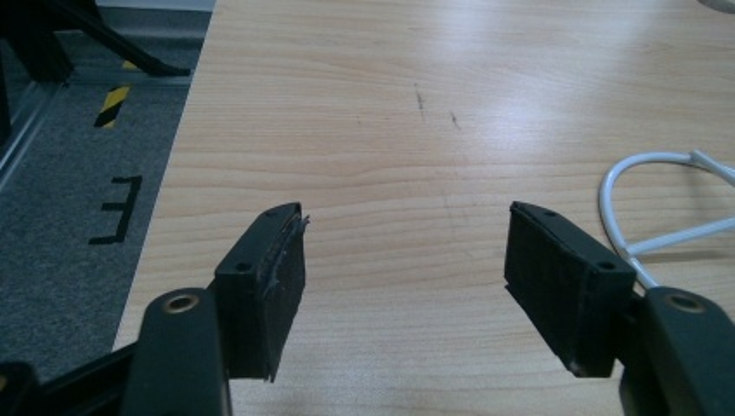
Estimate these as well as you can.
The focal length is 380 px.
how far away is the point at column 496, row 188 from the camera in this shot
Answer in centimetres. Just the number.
21
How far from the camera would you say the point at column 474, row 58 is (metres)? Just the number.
0.30
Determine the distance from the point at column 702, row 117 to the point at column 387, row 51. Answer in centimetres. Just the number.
25
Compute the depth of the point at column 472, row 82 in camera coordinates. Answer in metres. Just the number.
0.28
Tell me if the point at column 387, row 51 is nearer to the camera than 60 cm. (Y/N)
Y.
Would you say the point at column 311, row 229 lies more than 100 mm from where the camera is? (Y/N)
Y.
